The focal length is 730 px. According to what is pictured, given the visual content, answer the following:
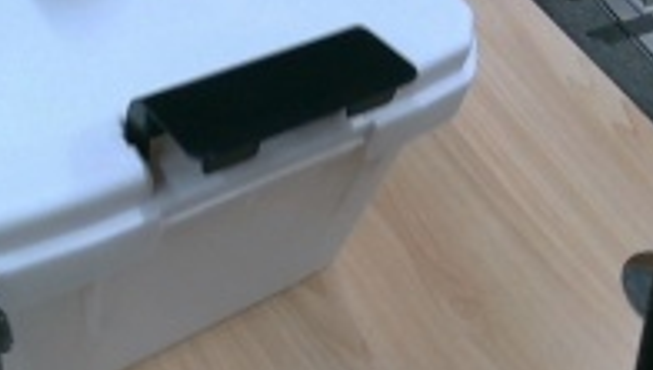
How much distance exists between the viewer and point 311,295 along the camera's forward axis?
0.325 metres

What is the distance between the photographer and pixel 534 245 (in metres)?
0.374

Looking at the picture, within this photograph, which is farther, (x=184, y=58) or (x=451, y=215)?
(x=451, y=215)

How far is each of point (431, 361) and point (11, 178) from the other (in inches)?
8.47

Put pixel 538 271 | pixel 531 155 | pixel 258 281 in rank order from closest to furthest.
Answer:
pixel 258 281
pixel 538 271
pixel 531 155

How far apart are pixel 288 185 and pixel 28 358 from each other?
100mm

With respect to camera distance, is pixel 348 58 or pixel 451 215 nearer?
pixel 348 58

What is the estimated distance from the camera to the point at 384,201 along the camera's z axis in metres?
0.367

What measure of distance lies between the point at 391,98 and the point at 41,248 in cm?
9.4

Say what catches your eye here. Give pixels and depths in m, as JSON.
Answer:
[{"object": "black latch", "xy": [274, 95], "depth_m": 0.177}]

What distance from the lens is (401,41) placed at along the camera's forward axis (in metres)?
0.213

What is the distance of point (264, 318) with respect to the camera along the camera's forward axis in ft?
1.025

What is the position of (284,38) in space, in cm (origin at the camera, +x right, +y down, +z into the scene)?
(-1.2, -4.0, 20.3)

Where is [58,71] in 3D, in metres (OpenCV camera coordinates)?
(-0.067, -0.028, 0.179)

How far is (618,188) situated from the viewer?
1.356ft

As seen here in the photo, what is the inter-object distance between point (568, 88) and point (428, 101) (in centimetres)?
26.5

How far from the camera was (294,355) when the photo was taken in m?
0.306

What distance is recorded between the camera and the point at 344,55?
19.2 centimetres
